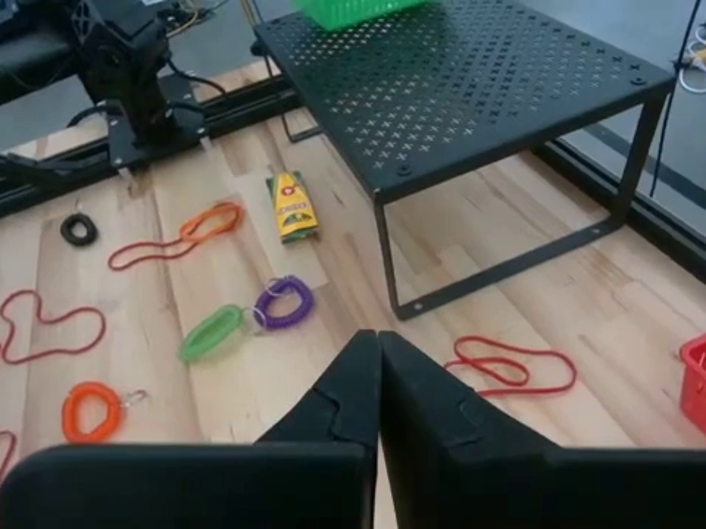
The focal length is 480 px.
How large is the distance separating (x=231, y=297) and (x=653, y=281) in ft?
1.140

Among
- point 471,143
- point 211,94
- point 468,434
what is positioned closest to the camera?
point 468,434

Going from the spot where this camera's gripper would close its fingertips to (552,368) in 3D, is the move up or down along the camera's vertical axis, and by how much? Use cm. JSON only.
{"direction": "down", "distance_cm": 5.4}

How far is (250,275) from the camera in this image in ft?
1.449

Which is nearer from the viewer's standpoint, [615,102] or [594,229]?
[615,102]

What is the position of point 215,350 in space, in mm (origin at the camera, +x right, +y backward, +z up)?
(-114, -390, -71)

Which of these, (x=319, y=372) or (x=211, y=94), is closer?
(x=319, y=372)

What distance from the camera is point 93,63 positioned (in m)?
0.511

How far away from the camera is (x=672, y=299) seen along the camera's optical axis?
0.360m

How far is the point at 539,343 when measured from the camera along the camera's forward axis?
13.85 inches

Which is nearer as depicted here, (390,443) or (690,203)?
(390,443)

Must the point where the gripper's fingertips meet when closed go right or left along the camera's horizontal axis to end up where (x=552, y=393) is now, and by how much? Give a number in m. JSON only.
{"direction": "right", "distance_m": 0.128}

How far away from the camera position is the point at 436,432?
0.062 metres

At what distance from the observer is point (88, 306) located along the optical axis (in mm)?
446

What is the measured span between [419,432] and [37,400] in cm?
42.3

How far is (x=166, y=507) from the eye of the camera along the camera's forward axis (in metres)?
0.034

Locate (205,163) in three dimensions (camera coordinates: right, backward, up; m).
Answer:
(-0.182, -0.582, 0.124)

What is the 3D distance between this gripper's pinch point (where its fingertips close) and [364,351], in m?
0.019

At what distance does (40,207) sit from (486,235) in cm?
52.5

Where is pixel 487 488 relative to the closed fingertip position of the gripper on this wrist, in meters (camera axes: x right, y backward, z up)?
(0.006, 0.063, -0.003)

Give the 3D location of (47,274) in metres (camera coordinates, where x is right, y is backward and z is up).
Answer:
(-0.320, -0.487, -0.010)

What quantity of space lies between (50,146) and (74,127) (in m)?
0.049

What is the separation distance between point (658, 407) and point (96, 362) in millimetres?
426

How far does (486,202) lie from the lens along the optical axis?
18.19 inches

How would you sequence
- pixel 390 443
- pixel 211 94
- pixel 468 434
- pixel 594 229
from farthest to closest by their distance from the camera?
1. pixel 211 94
2. pixel 594 229
3. pixel 390 443
4. pixel 468 434

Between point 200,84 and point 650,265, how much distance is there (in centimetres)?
62.0

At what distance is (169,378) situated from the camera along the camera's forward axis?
0.378 m
